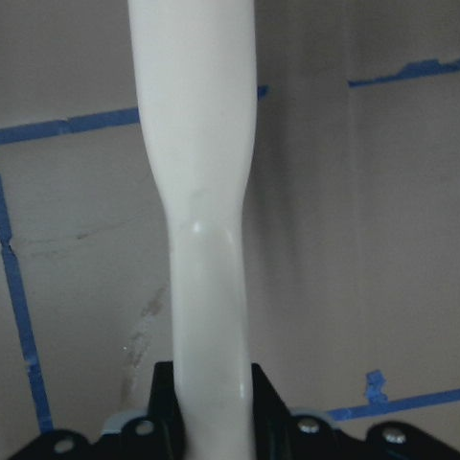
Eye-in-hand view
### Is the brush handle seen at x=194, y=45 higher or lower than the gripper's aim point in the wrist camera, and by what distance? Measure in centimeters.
11.4 up

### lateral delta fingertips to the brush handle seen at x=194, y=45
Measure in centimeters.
0.6 to the left

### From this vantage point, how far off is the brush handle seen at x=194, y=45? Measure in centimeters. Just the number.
13.0

